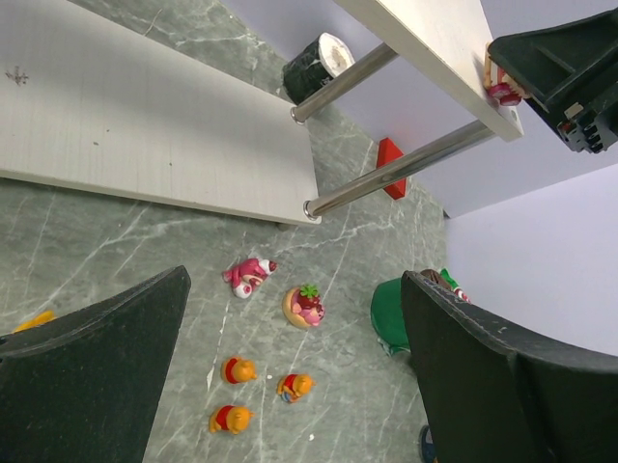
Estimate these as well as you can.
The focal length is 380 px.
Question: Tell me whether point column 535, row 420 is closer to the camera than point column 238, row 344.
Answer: Yes.

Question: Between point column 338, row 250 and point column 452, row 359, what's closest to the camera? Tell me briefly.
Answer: Pretty sure it's point column 452, row 359.

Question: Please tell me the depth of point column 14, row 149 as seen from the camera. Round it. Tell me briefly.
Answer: Point column 14, row 149 sits about 31 cm away.

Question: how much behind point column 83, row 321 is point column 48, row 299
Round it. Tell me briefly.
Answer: Just about 26 cm.

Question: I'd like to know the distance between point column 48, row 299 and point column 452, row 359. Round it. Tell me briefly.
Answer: 38 cm

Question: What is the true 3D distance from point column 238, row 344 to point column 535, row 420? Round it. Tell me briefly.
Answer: That's roughly 45 cm.

